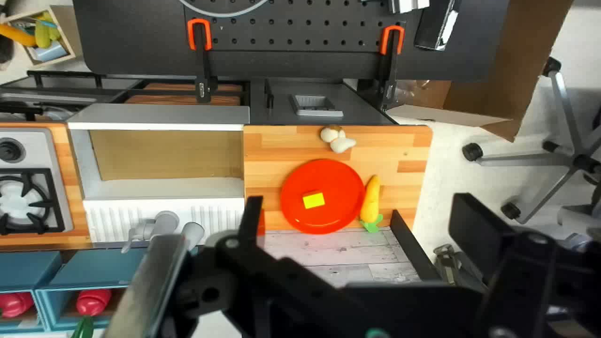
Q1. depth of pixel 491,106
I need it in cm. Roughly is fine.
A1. Somewhere near 98 centimeters.

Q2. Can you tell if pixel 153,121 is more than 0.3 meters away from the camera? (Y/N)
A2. Y

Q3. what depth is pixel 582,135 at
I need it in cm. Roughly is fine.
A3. I'd say 134 centimeters.

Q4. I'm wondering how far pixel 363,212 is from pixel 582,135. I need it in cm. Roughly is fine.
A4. The distance is about 117 centimeters.

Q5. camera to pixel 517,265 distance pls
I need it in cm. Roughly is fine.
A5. Somewhere near 9 centimeters.

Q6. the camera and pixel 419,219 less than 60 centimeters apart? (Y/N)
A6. N

